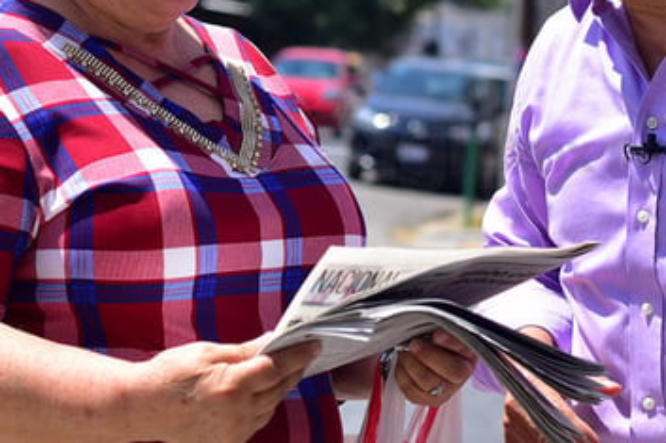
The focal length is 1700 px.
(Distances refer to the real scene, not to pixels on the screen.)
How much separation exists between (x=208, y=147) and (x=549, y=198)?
0.55 meters

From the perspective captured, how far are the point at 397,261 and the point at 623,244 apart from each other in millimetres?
529

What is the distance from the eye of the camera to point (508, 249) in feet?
6.20

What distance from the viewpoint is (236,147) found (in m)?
2.24

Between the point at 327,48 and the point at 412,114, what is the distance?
24626 millimetres

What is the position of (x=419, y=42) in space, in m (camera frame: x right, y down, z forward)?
(4.07, -8.41, 79.34)

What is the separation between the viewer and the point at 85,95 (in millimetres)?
2104

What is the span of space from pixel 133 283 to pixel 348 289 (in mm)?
316

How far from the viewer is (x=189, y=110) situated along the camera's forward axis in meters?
2.22

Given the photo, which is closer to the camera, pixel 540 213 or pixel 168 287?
pixel 168 287

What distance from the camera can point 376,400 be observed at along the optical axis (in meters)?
2.33

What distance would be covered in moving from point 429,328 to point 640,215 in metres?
0.39

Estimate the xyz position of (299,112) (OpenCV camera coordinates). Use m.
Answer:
(-0.05, -0.16, 2.49)

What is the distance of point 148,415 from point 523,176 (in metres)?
0.90

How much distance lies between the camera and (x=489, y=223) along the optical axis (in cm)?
255

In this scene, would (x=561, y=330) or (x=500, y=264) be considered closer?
(x=500, y=264)

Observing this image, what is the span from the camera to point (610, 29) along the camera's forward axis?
2.41 metres

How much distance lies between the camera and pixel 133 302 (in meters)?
2.04

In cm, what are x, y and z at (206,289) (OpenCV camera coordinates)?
(-15, 8, 208)

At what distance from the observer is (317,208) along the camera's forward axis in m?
2.26

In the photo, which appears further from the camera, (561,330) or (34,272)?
(561,330)
